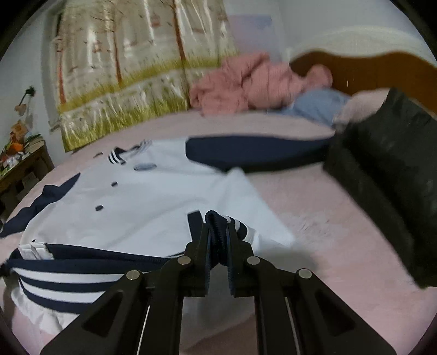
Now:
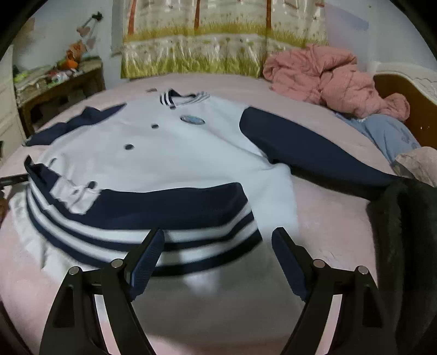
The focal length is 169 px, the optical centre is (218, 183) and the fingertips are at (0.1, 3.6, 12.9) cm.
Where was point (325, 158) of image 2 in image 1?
[269, 149]
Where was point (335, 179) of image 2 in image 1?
[282, 159]
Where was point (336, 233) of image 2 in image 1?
[304, 198]
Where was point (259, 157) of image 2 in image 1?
[213, 172]
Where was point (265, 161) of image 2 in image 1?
[219, 173]
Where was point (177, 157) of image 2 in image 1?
[145, 201]
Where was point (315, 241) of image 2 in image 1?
[290, 212]
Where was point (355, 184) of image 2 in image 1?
[302, 156]
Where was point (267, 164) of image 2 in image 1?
[222, 174]
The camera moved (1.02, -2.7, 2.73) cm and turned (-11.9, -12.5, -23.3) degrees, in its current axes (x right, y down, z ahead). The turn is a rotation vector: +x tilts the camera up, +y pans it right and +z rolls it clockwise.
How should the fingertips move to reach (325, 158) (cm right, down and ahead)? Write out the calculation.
Same point in image 1: (269, 149)
Lens distortion: too large to triangulate
Estimated depth: about 26.1 cm
Right of the camera: about 19.8 cm
Down from the camera: about -4.6 cm
From the fingertips = (right, down, depth) - fingertips = (19.8, -4.6, 26.1) - (0.1, 3.6, 12.9) = (19.7, -8.2, 13.2) cm
Would closing now pinch that exact spot? no
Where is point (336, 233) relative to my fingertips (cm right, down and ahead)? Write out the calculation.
Same point in image 1: (304, 198)
Lens distortion: too large to triangulate
Estimated depth: about 16.7 cm
Right of the camera: about 14.9 cm
Down from the camera: about 6.3 cm
From the fingertips = (right, down, depth) - fingertips = (14.9, 6.3, 16.7) - (0.1, 3.6, 12.9) = (14.8, 2.7, 3.8) cm
Would closing now pinch that exact spot? no
